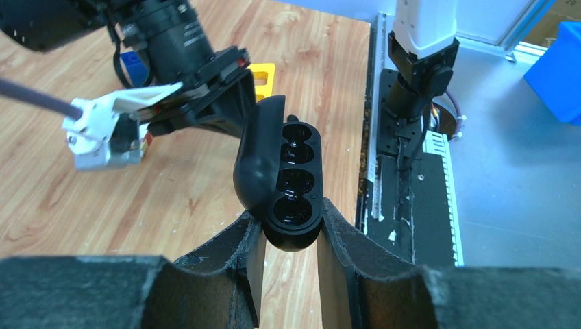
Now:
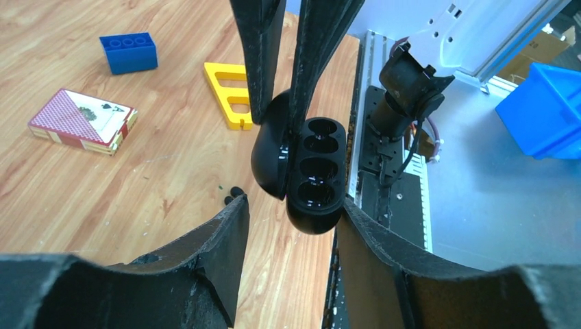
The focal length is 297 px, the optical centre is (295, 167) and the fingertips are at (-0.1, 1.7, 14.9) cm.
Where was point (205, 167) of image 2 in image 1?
[225, 165]
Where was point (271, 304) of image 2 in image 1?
[297, 290]
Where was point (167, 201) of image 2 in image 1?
[192, 199]
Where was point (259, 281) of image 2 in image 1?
[283, 269]
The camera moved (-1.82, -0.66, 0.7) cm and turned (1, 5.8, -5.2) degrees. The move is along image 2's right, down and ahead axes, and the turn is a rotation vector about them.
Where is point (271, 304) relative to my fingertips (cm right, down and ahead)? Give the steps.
Same point in image 1: (297, 290)
Lens distortion: small
With the camera's turn undone = (297, 290) rotated by (-1, -5.8, 5.2) degrees = (255, 295)
Parallax in x = 255 - 271 = -16 px
Pixels from centre = 255 - 295 = -40 px
Depth = (focal length * move right - pixels from centre * move ahead) / parallax = (297 * (-1.82) - (-40) * 0.7) / (-16) = (-540.54 - (-28)) / (-16) = -512.54 / (-16) = 32.0 cm
Right of the camera ≈ -2.6 cm
Down from the camera ≈ 15.0 cm
From the fingertips = (right, down, depth) - fingertips = (-2.6, 15.0, 32.0) - (-0.1, 1.7, 14.9) = (-2.5, 13.3, 17.1) cm
Between the fingers? no
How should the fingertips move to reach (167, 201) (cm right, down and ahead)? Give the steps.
Same point in image 1: (192, 199)
Lens distortion: small
With the camera's turn undone = (192, 199) rotated by (-1, -5.8, 5.2) degrees = (154, 194)
Parallax in x = 154 - 167 = -13 px
Pixels from centre = 154 - 295 = -141 px
Depth = (focal length * move right - pixels from centre * move ahead) / parallax = (297 * (-1.82) - (-141) * 0.7) / (-13) = (-540.54 - (-98.7)) / (-13) = -441.84 / (-13) = 34.0 cm
Right of the camera = (x - centre x) * depth / focal length = (167 - 295) * 34.0 / 297 = -14.7 cm
Down from the camera = (y - centre y) * depth / focal length = (201 - 167) * 34.0 / 297 = 3.9 cm
From the fingertips = (right, down, depth) - fingertips = (-14.7, 3.9, 34.0) - (-0.1, 1.7, 14.9) = (-14.6, 2.2, 19.1) cm
Between the fingers? no
